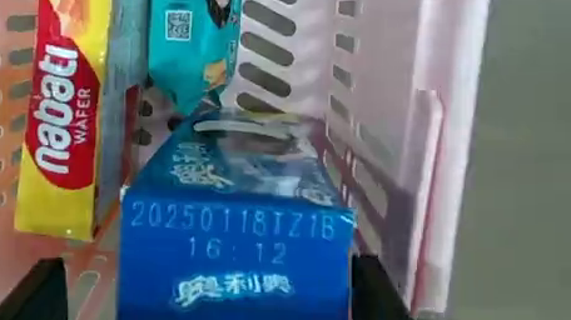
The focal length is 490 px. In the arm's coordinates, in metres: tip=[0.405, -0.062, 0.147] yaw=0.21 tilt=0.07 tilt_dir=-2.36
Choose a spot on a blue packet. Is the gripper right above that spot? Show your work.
Blue packet: at (239, 228)
Spot straight below the gripper: (213, 259)
Gap right in the picture ≈ 0.011 m
Gap up in the picture ≈ 0.026 m
Picture right, in the arm's axes = (cos(yaw), sin(yaw)) = (cos(0.21), sin(0.21)) = (0.978, 0.208)
Picture up, in the arm's axes = (-sin(yaw), cos(yaw)) = (-0.208, 0.978)
Move = gap right × picture right + gap up × picture up = 0.011 × (0.978, 0.208) + 0.026 × (-0.208, 0.978) = (0.005, 0.028) m
Target = tip + move = (0.405, -0.062) + (0.005, 0.028) = (0.410, -0.034) m
Distance to move = √(0.005² + 0.028²) = 0.028 m
Lined up (within 0.02 m)? 0.028 ≥ 0.02, so no
